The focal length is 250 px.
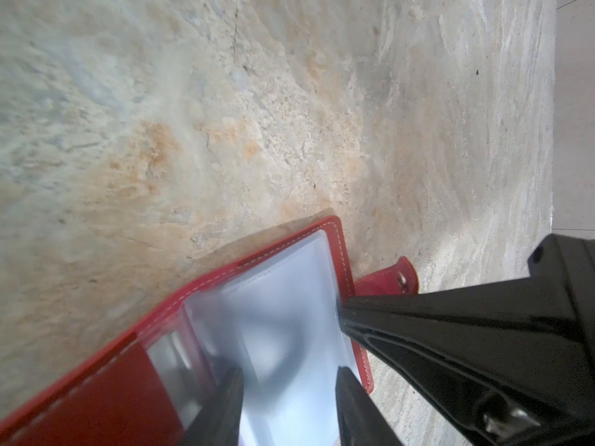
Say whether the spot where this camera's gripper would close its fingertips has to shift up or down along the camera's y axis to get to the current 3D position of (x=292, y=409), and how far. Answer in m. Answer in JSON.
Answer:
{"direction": "down", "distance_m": 0.027}

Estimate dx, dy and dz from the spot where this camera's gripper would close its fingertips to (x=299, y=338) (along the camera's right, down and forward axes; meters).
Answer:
(0.004, -0.006, 0.020)

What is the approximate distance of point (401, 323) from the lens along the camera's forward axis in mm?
111

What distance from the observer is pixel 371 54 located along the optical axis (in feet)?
0.47

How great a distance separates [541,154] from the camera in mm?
375

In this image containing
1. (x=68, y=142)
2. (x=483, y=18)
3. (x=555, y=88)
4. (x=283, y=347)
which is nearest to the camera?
(x=68, y=142)

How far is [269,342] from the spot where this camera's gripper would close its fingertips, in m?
0.02

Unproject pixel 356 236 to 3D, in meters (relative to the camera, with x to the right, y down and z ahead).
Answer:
(0.033, 0.008, 0.141)

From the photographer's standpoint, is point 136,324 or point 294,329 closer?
point 136,324

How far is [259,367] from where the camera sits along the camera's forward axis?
10.0cm

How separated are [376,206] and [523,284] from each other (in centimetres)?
7.4

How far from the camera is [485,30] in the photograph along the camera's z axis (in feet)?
0.77

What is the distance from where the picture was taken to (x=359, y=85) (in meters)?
0.14

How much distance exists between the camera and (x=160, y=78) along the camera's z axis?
0.269ft

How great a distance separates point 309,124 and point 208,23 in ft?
0.17

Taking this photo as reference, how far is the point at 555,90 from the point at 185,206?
605 millimetres

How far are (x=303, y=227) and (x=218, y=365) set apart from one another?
0.211 ft

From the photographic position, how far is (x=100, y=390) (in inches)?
2.70

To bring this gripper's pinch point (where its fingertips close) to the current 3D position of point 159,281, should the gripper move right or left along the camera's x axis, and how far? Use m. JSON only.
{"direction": "left", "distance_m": 0.043}

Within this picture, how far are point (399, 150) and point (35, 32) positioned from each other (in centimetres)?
16.5

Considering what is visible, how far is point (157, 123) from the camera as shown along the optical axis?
0.267 feet

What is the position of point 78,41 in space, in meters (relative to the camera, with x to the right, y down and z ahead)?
(-0.061, -0.047, 0.070)

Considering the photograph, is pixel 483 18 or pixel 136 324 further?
pixel 483 18

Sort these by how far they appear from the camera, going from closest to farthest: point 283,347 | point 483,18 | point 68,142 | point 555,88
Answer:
point 68,142 → point 283,347 → point 483,18 → point 555,88

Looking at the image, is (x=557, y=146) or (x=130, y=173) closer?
(x=130, y=173)

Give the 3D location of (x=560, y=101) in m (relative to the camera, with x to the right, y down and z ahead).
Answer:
(0.428, -0.185, 0.429)

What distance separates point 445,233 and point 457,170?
5.1cm
